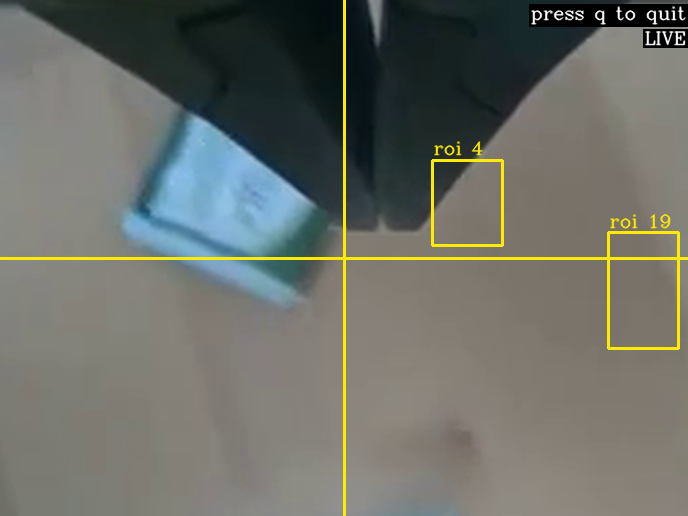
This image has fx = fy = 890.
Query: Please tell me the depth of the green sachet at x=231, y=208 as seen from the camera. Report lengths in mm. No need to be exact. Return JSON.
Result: {"result_mm": 185}
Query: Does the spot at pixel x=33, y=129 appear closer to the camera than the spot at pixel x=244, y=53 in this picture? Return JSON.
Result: {"result": false}
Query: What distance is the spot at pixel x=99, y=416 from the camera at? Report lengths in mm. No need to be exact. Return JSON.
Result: {"result_mm": 185}
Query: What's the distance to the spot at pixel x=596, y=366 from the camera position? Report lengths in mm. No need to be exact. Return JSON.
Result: {"result_mm": 167}
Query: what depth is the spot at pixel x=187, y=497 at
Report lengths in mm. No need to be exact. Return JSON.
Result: {"result_mm": 179}
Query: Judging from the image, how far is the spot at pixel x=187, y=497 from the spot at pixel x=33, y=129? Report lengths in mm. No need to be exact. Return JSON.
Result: {"result_mm": 83}
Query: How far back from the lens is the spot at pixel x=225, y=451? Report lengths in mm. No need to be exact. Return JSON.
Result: {"result_mm": 179}
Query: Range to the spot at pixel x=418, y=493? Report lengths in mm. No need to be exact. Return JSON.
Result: {"result_mm": 170}
